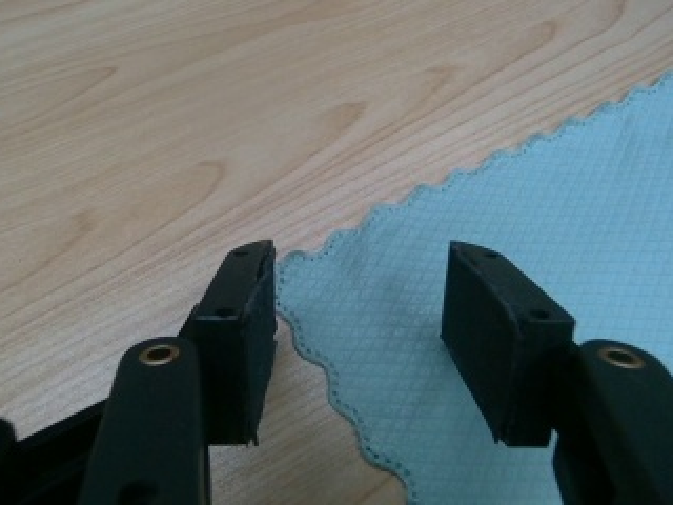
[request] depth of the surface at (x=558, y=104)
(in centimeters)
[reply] 15.3 cm.
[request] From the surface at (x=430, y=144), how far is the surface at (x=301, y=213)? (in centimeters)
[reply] 4.7 cm or so.
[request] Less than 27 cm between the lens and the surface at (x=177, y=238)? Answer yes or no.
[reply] yes
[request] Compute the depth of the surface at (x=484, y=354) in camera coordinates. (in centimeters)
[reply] I'd estimate 8.0 cm.
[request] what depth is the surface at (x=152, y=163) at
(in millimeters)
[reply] 142 mm.
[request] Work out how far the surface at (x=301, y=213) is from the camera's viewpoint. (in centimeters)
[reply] Estimated at 13.2 cm.
